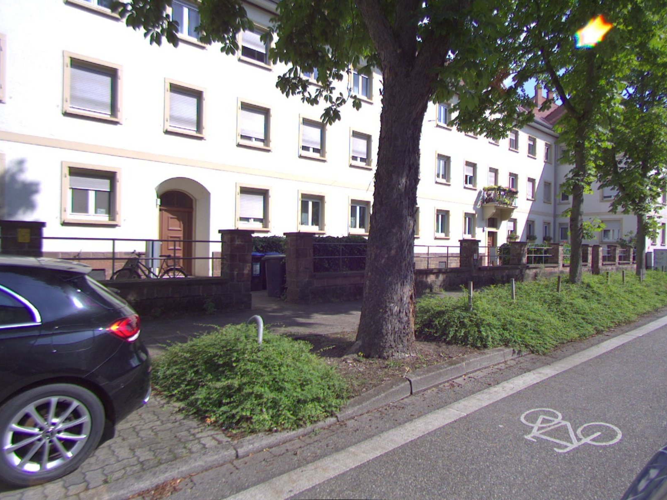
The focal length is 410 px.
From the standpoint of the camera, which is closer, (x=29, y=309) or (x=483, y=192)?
(x=29, y=309)

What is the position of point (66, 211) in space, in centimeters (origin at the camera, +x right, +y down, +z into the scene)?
(-755, -106, 1183)

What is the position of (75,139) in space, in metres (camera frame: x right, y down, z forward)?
(-7.36, -3.03, 11.88)

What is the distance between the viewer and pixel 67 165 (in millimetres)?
11781

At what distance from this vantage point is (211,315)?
7.88 m

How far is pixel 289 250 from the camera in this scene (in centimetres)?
981

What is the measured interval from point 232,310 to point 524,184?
86.3ft

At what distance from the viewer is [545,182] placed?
3097 cm

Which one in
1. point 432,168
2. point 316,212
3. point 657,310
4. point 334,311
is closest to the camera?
point 334,311

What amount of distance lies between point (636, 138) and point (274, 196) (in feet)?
40.8

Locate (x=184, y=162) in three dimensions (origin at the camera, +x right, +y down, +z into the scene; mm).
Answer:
(-4978, -2805, 13837)

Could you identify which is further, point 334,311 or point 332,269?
point 332,269

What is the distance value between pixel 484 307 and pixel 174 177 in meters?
11.0

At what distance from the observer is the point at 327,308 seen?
886cm

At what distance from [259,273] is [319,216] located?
21.2ft

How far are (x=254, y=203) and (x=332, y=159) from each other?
13.8 ft

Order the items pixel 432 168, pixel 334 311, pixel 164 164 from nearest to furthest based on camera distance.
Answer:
pixel 334 311 < pixel 164 164 < pixel 432 168

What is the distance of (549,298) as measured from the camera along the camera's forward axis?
8.08 metres

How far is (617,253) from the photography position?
24.1m

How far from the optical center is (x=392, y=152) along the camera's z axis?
555 cm

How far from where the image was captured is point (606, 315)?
8.31 m

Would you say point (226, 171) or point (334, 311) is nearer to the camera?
point (334, 311)

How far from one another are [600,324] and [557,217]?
27.8m
